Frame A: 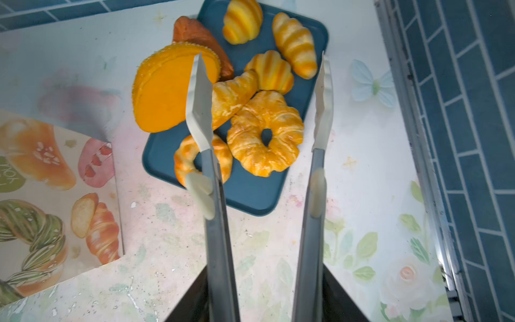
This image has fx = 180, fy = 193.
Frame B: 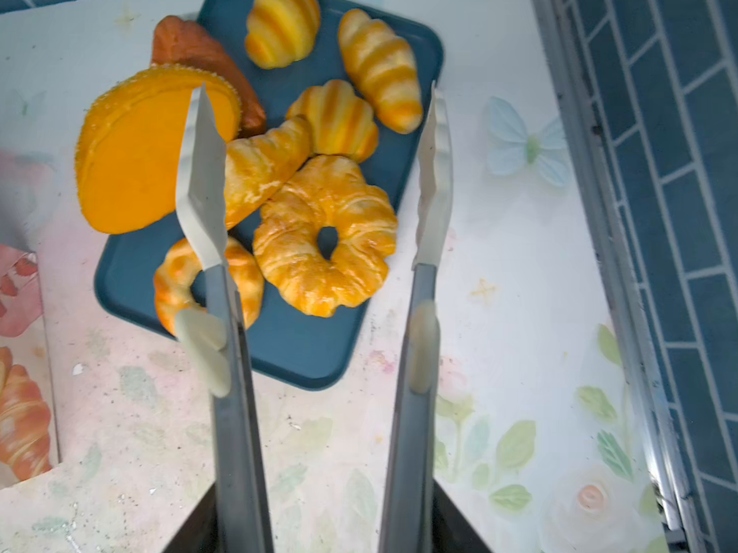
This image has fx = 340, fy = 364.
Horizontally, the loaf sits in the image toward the left.
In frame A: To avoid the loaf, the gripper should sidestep right.
